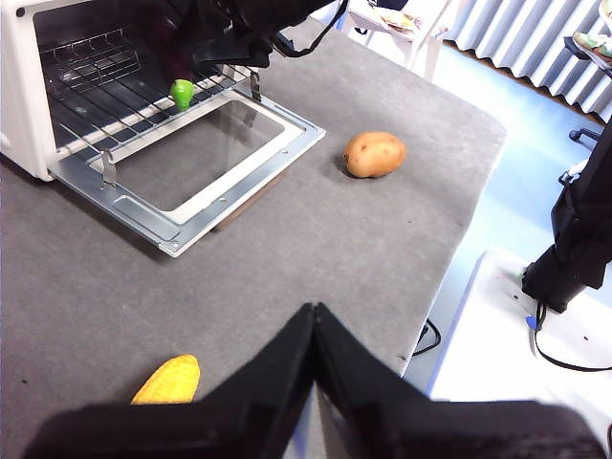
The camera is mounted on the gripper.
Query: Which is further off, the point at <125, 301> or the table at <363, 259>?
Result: The table at <363, 259>
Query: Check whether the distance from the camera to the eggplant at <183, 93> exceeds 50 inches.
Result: No
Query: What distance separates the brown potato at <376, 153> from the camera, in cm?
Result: Approximately 58.3 centimeters
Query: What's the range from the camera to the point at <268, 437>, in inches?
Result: Approximately 2.7 inches
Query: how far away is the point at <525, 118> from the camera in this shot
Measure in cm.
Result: Approximately 272.4 centimeters
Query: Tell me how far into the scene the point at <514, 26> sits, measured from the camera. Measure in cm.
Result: Approximately 288.1 centimeters
